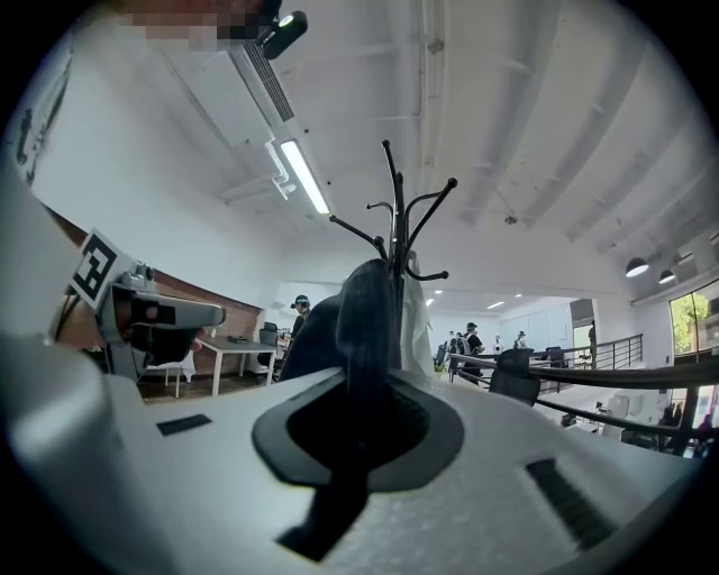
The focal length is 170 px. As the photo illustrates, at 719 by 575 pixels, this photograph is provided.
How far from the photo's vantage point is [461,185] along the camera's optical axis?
2.25 metres

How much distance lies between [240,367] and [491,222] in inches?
223.65

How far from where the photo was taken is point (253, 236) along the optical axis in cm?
284.3

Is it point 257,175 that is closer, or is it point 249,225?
point 257,175

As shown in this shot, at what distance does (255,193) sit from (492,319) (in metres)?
7.07

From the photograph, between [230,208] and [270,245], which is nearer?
[230,208]

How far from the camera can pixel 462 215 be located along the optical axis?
280.3cm

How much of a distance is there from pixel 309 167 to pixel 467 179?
230.7 centimetres

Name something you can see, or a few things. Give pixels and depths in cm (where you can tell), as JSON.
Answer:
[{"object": "dark strap", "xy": [365, 327]}, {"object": "stand", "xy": [397, 213], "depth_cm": 48.1}]

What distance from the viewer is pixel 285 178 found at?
69.15 inches

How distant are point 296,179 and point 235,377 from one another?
3516 mm

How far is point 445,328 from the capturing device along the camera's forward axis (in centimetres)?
508.5

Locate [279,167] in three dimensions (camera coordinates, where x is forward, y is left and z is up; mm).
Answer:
(1619, 935, 1329)

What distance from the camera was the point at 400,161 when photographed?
206.0cm

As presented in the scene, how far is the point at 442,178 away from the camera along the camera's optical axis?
7.196 ft

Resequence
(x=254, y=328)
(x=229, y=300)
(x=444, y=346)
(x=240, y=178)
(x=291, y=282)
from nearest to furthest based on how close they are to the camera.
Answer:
(x=240, y=178) < (x=229, y=300) < (x=254, y=328) < (x=291, y=282) < (x=444, y=346)

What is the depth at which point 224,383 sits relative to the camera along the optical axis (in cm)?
208.6

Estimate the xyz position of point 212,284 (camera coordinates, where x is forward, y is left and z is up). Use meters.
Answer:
(2.167, 2.319, -0.026)
